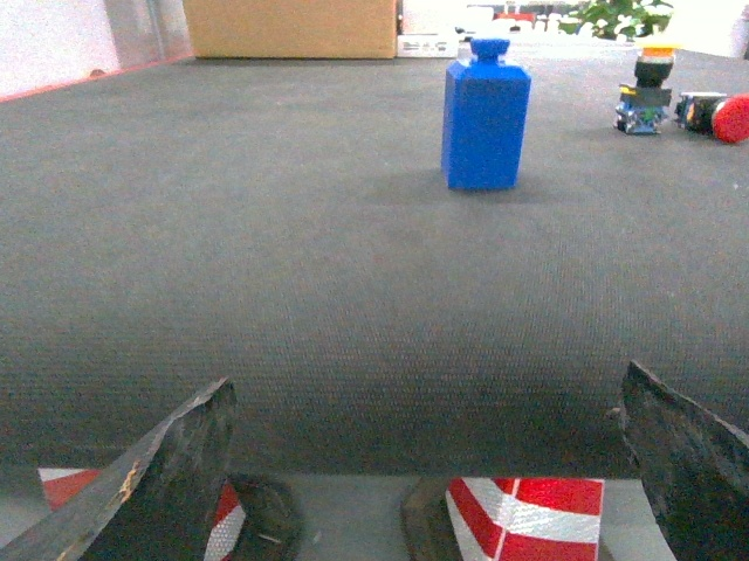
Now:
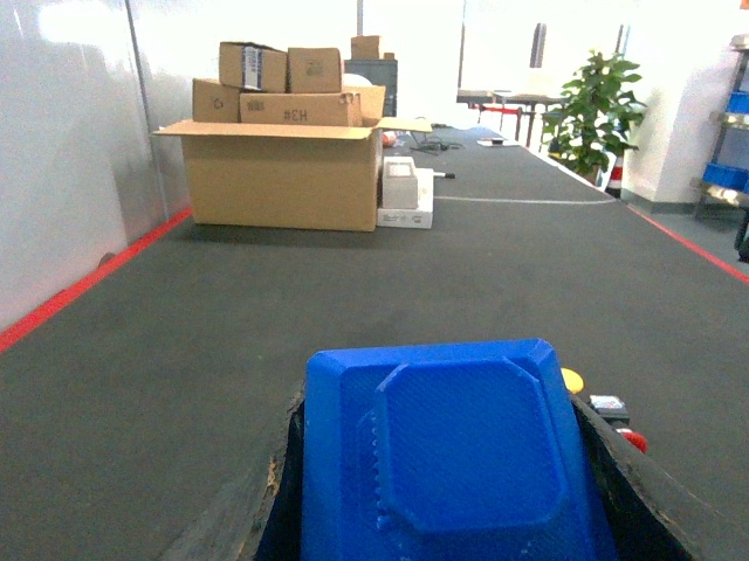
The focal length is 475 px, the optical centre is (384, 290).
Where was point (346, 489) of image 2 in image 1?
moved
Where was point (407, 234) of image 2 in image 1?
[430, 60]
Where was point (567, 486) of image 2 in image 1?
on the gripper
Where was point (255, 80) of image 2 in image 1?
out of view
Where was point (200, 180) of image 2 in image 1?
[196, 0]
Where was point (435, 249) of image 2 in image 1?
hidden
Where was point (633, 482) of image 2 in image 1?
on the gripper
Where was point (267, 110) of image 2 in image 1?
out of view
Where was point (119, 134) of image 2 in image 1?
out of view
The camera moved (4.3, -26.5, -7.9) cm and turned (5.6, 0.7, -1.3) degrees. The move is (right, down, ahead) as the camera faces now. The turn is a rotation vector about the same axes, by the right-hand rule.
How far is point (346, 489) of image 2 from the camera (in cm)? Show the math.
In image 1: it moved, so can't triangulate
Estimated depth ~ 6.9 cm
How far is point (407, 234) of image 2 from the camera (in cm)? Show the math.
In image 1: (430, 60)
Lens distortion: small
Without the rotation = (430, 60) rotated by (-5.6, -0.7, 1.3) degrees = (427, 116)
Disparity in y = 116 - 234 = -118 px
Pixels from centre = 116 - 290 = -174 px
Depth = (focal length * move down - pixels from centre * move ahead) / disparity = (475 * (-26.5) - (-174) * (-7.9)) / (-118) = (-12587.5 - 1374.6) / (-118) = -13962.1 / (-118) = 118.3 cm
